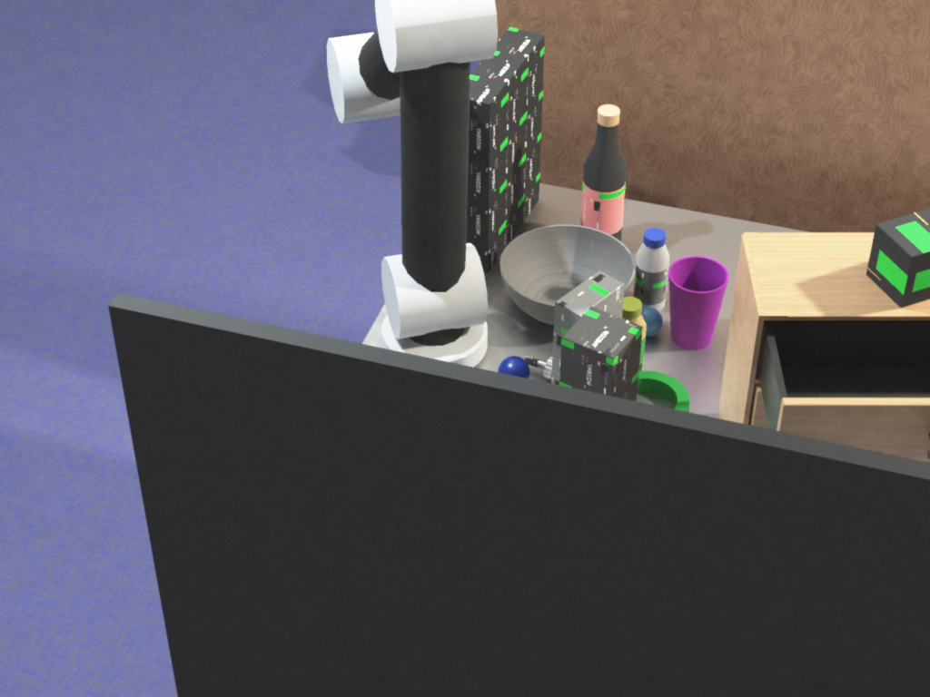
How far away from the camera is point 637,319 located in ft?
7.08

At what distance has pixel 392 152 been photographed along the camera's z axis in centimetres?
414.8

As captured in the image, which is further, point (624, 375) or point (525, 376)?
point (525, 376)

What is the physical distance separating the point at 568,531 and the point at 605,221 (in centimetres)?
92.4

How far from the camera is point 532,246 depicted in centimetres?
236.4

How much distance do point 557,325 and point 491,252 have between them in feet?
1.08

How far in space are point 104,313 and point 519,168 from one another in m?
1.54

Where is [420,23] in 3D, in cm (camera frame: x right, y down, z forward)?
(-5.0, -36.2, 186.4)

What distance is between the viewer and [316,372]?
1506 mm

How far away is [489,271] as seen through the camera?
94.52 inches

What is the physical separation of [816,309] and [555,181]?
2.985 ft

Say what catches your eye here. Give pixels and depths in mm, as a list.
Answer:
- box [504,142]: 2312 mm
- bowl [560,265]: 2379 mm

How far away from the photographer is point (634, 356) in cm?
202.2

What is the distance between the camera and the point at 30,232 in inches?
153.27

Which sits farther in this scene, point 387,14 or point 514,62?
point 514,62

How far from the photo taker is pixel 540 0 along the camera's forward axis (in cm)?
252.2

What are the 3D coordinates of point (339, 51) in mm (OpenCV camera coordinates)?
(-157, -371, 2096)

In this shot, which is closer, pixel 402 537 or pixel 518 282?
pixel 402 537
